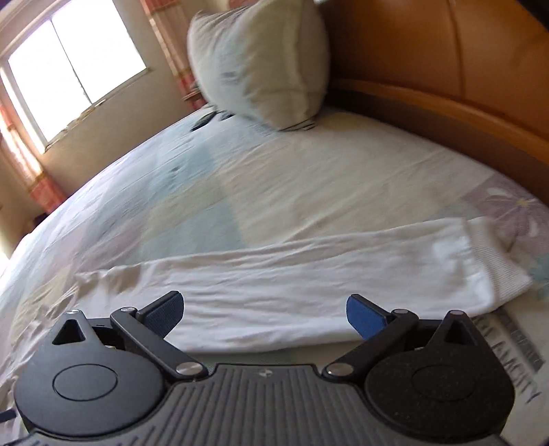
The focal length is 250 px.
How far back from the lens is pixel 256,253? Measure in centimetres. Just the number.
28
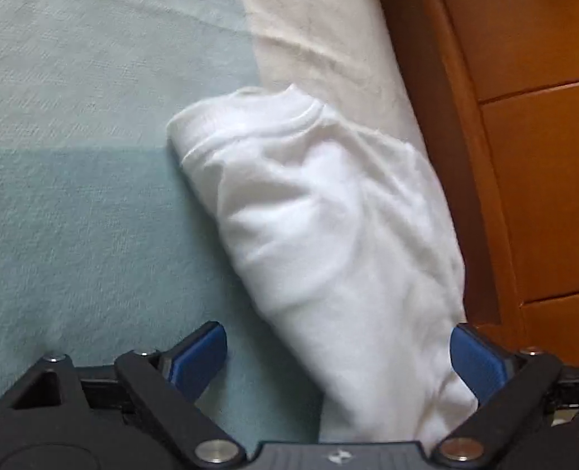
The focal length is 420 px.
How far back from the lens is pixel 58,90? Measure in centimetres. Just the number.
12
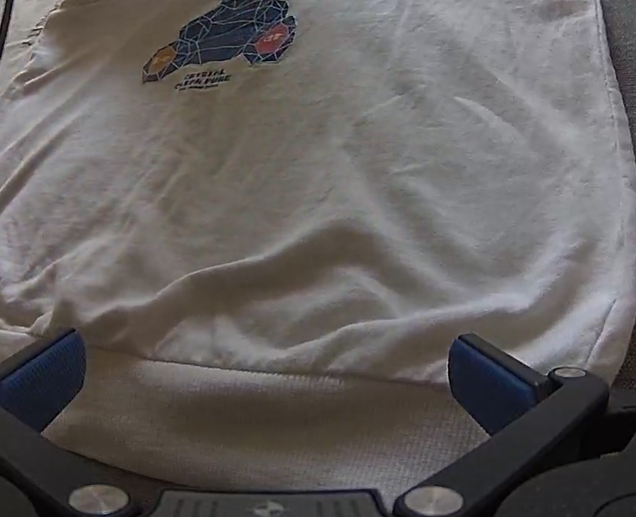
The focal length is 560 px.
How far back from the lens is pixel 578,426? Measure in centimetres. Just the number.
8
